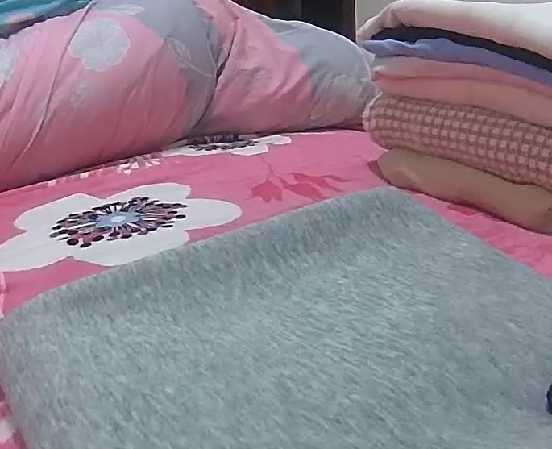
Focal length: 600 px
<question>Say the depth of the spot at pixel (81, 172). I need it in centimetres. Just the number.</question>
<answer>78.7</answer>
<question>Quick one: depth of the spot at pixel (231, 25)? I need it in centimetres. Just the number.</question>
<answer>100.7</answer>
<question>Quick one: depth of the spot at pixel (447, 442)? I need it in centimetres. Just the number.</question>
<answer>17.4</answer>
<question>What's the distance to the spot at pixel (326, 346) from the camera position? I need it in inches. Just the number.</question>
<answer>8.7</answer>
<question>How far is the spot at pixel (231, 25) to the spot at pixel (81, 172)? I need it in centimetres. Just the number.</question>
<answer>39.8</answer>
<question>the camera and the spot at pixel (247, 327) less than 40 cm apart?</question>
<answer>yes</answer>
